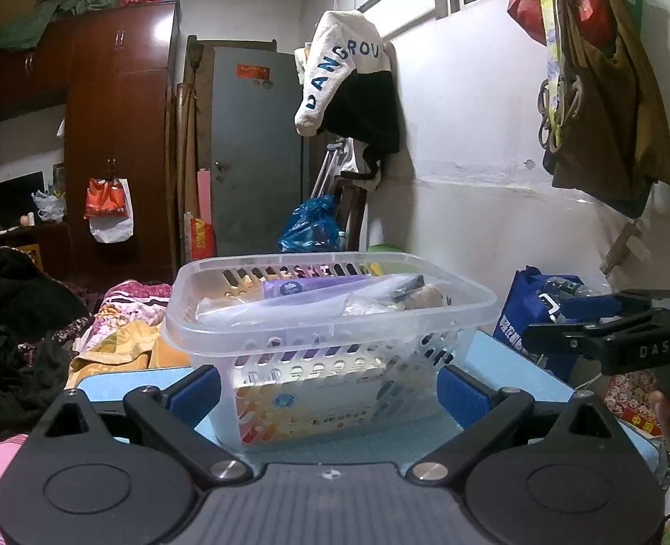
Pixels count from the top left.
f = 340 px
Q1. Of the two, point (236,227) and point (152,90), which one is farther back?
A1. Point (236,227).

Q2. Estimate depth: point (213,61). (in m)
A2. Approximately 2.24 meters.

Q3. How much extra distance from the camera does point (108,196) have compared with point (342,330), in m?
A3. Approximately 1.67 meters.

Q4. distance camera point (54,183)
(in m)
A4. Approximately 2.05 meters.

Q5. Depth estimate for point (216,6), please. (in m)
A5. Approximately 2.22 meters.

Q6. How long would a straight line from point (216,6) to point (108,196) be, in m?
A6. Approximately 1.94 meters.

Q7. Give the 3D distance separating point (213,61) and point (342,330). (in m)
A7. Approximately 2.83 meters.

